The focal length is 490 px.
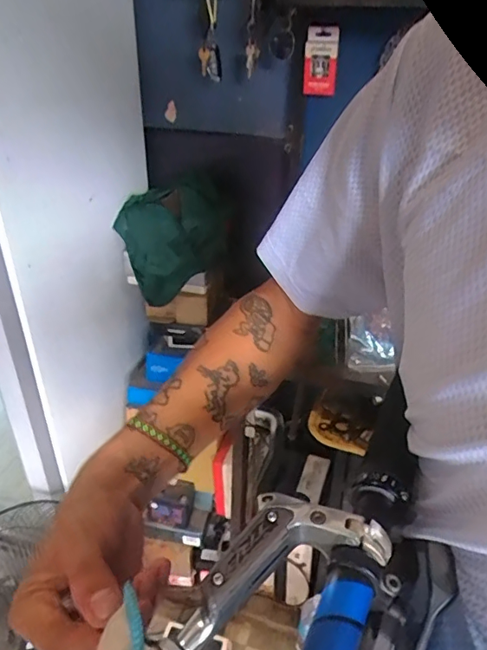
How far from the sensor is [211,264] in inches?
44.48

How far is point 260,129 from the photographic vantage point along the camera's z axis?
118.0 cm

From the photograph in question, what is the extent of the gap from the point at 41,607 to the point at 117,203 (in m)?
0.974

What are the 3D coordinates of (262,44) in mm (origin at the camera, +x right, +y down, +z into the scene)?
(37, -564, 986)

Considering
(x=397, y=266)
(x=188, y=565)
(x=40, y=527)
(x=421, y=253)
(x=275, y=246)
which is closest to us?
(x=421, y=253)

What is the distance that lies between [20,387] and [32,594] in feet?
2.688

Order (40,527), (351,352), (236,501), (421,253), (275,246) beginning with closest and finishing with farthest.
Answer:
(421,253) → (275,246) → (351,352) → (40,527) → (236,501)

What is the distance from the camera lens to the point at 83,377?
1.271 meters

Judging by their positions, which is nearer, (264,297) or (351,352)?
(264,297)

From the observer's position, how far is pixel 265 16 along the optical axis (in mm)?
942

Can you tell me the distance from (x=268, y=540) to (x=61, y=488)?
0.987m

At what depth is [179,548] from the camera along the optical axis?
4.489 ft

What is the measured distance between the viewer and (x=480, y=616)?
0.733 feet

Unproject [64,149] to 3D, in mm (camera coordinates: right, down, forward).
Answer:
(-330, -324, 905)

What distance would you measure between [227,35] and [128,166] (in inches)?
14.84

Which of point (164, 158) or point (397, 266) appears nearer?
point (397, 266)

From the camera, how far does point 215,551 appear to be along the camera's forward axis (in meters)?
1.470

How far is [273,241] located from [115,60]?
873mm

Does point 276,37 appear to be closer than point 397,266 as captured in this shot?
No

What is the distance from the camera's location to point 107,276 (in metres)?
1.193

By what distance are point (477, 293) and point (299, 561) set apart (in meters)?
1.266

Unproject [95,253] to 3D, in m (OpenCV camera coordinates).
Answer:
(-0.337, -0.163, 1.120)

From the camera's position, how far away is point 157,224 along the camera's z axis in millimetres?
1084
